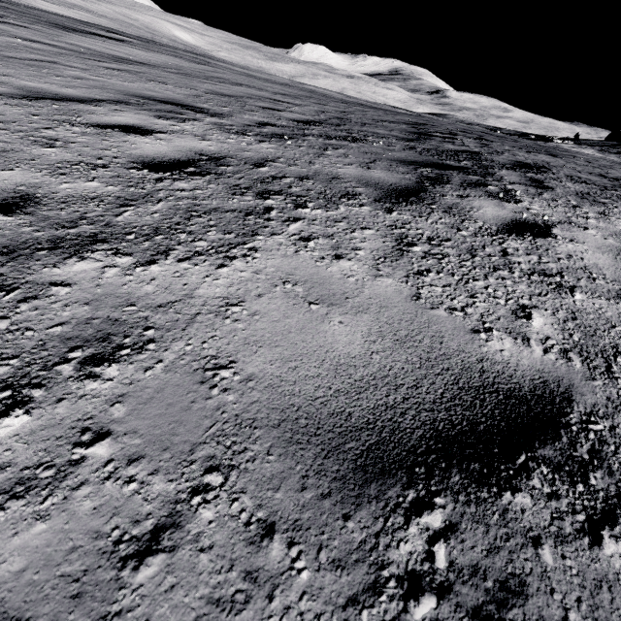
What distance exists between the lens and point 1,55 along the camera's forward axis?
194 inches

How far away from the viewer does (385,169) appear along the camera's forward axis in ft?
12.3

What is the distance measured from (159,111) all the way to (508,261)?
15.1ft

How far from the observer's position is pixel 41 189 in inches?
80.9

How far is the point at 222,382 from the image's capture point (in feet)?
3.88

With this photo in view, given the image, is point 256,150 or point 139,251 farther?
point 256,150

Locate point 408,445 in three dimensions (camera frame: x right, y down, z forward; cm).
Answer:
(35, 48, 111)

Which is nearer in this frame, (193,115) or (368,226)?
(368,226)

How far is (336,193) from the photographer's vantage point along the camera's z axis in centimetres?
285

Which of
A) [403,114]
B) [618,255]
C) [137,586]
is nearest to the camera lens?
[137,586]

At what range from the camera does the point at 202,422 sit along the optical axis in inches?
41.2

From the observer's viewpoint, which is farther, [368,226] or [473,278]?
[368,226]

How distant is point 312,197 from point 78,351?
2102mm

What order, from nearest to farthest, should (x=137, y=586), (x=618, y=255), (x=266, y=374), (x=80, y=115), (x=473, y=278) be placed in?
(x=137, y=586), (x=266, y=374), (x=473, y=278), (x=618, y=255), (x=80, y=115)

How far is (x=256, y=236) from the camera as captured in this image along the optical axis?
2014 millimetres

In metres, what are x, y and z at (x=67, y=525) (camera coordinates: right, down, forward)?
(-0.61, 0.54, 0.78)

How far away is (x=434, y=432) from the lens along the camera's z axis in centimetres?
116

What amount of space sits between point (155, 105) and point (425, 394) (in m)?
5.24

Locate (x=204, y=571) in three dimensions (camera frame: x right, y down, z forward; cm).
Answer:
(-26, 63, 75)

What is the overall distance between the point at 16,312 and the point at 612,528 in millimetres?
2308

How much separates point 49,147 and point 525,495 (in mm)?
3789

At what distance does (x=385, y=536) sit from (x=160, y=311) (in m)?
1.21

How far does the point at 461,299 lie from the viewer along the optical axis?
72.4 inches
